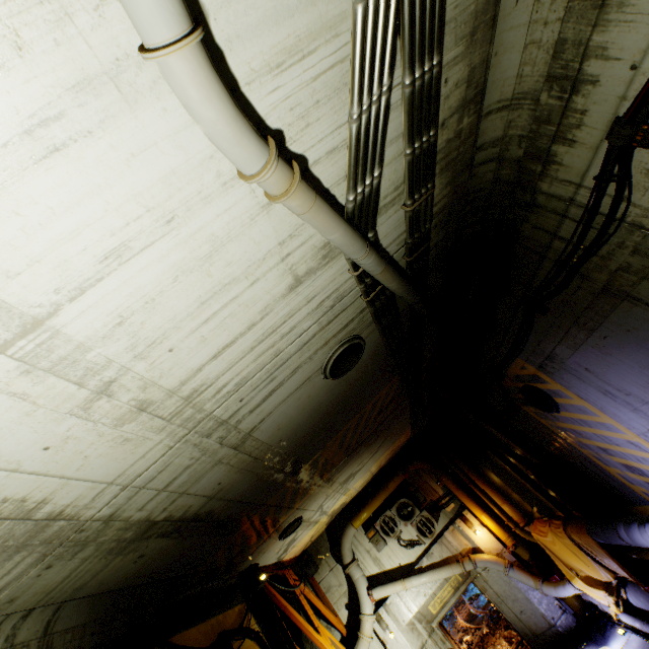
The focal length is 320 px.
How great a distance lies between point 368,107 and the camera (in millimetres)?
2467

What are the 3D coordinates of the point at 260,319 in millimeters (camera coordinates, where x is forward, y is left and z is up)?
(3289, 653, 46)

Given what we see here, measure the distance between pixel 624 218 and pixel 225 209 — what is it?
4363mm

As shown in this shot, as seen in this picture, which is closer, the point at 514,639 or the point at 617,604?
the point at 617,604

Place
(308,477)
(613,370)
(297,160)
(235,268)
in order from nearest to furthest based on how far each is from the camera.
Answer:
(297,160)
(235,268)
(613,370)
(308,477)

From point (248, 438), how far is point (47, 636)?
10.2 feet

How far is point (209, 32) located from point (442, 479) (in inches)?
562

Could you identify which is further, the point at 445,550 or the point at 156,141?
the point at 445,550

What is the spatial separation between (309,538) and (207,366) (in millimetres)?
11993

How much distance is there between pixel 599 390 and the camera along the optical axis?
5848 mm

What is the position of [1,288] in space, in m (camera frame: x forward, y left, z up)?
(1.77, 1.76, 0.20)

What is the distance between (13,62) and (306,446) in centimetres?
611

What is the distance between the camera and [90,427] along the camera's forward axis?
8.84 ft

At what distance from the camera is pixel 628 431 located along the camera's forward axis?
5.99m

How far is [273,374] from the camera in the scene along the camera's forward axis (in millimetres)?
4039

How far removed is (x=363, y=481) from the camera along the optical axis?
12.7 meters

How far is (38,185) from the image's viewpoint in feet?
5.33

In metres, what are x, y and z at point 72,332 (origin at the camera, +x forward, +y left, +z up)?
(2.15, 1.67, -0.05)

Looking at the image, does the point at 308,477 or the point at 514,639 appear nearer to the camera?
the point at 308,477

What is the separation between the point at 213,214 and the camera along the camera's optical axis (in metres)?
2.31

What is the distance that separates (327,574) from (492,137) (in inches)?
581

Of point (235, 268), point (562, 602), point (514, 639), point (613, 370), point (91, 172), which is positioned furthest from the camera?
point (514, 639)

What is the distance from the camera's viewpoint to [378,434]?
971 cm
